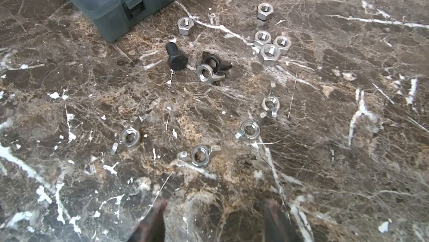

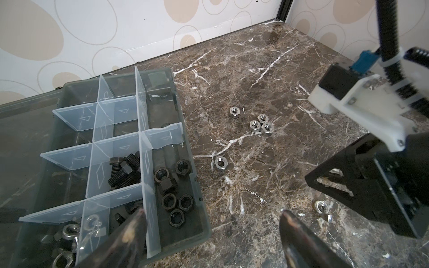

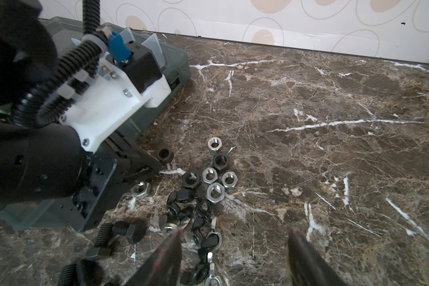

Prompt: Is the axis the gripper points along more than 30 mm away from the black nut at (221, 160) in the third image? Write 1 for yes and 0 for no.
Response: 1

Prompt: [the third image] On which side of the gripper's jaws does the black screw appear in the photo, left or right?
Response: Left

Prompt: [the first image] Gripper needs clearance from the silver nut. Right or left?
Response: Right

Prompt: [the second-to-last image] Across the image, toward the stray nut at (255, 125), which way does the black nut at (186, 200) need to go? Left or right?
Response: Right

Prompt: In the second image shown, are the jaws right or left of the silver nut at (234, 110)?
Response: Left

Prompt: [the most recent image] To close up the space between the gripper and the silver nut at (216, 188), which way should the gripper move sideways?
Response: Left

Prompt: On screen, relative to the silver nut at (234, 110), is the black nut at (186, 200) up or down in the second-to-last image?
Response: Down

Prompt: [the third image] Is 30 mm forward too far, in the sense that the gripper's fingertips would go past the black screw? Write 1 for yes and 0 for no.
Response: 0

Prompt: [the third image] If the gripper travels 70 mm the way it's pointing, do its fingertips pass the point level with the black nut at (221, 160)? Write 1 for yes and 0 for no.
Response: 0

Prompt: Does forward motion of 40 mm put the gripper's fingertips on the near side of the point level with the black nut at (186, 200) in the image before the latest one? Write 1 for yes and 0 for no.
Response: 1

